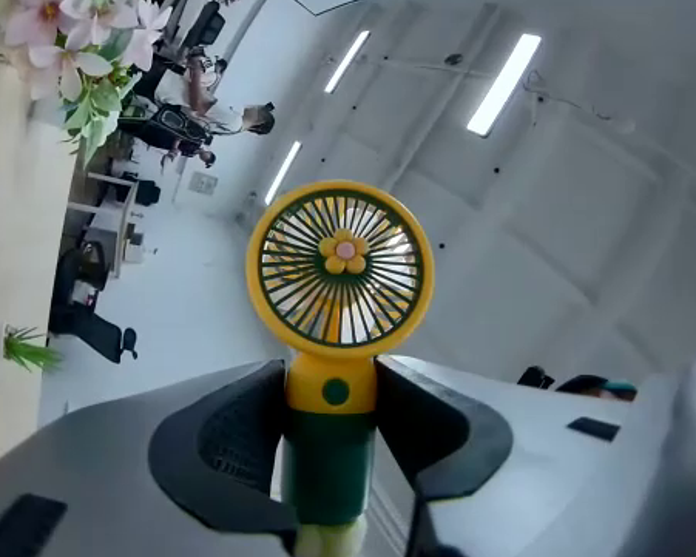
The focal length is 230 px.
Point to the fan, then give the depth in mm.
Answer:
(338, 264), 84 mm

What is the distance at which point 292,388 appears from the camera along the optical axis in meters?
0.090

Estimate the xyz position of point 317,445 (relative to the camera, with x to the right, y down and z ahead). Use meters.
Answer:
(-0.011, 0.068, 0.086)

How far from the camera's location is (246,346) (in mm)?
3040

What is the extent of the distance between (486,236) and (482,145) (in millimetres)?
1121

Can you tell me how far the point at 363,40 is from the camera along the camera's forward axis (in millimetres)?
2663

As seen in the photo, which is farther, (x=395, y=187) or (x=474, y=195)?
(x=395, y=187)

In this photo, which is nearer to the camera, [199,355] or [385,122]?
[199,355]

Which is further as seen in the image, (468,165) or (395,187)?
(395,187)

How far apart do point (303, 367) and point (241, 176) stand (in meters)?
5.361

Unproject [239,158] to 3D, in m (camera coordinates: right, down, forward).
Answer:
(-2.218, -2.463, 4.108)

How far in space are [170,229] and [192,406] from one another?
473.9 cm

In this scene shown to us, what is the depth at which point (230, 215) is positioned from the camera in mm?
4958

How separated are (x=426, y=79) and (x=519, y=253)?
2.696m

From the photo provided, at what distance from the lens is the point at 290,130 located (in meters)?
4.239

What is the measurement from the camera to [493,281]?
2.354 m

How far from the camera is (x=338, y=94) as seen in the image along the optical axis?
11.854ft

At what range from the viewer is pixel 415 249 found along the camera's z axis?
0.286 ft
